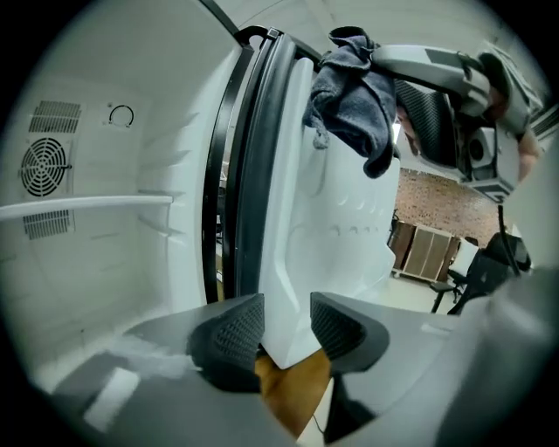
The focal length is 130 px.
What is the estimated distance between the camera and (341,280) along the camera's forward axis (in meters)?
0.235

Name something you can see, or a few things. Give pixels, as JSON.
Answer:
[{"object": "cloth", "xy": [354, 97]}]

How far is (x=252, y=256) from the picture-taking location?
0.376 feet

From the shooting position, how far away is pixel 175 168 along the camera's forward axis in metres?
0.107

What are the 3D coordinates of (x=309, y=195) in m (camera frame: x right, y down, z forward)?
(0.028, -0.036, 0.143)

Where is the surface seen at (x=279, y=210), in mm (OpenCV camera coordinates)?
(-5, -14, 109)

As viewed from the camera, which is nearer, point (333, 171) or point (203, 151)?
point (203, 151)

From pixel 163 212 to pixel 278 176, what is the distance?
0.444 ft

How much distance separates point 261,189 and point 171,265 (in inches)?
5.70

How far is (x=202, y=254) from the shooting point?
0.398 ft

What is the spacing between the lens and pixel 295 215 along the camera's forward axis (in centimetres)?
13.9

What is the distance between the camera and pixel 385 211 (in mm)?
276

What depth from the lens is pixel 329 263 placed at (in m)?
0.196

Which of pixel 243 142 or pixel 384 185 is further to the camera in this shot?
pixel 384 185

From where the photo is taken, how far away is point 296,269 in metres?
0.161

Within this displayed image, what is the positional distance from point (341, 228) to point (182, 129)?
0.780 ft

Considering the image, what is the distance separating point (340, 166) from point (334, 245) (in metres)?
0.113
